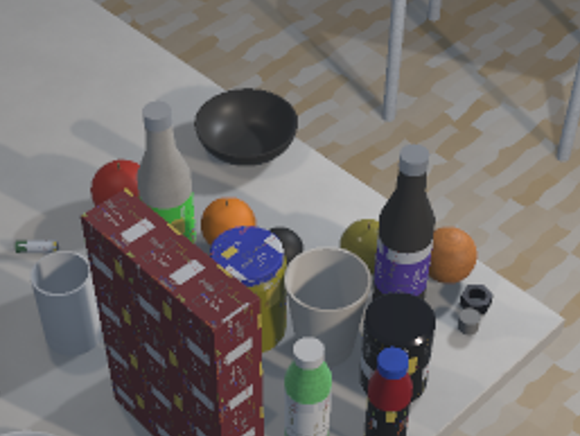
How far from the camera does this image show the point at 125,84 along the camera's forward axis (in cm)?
163.8

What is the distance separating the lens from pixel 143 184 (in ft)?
4.250

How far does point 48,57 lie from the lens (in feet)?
5.510

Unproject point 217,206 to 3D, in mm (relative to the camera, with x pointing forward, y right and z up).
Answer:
(1388, -85, 13)

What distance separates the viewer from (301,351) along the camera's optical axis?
3.702 ft

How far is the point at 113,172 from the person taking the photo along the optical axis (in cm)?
141.4

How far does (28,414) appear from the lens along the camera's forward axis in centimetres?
125.2

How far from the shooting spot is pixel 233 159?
1479 mm

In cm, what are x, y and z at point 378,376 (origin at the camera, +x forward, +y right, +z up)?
(114.2, 8.6, -15.4)

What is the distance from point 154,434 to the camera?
1227mm

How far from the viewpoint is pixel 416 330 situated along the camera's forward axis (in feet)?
3.915

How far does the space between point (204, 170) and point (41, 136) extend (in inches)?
8.92

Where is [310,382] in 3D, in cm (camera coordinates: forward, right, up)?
(113.9, 2.0, -16.1)
